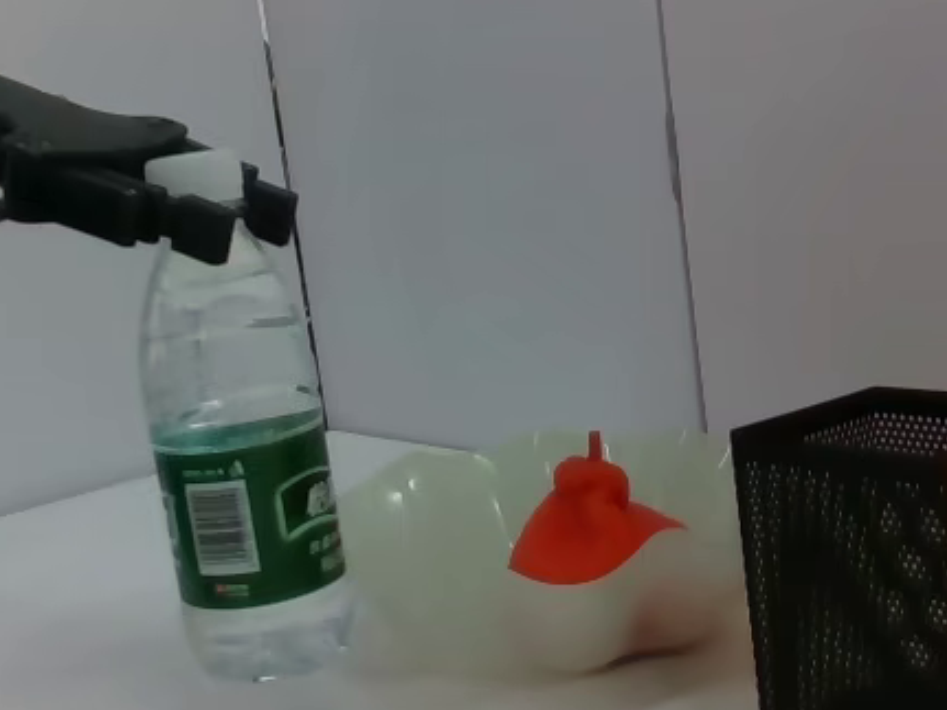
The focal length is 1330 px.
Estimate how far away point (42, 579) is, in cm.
76.2
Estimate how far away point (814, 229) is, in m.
0.657
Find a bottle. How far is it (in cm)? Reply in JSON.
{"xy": [231, 403], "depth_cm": 43.4}
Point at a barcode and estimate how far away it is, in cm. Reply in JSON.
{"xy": [218, 508], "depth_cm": 43.5}
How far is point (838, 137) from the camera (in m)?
0.636
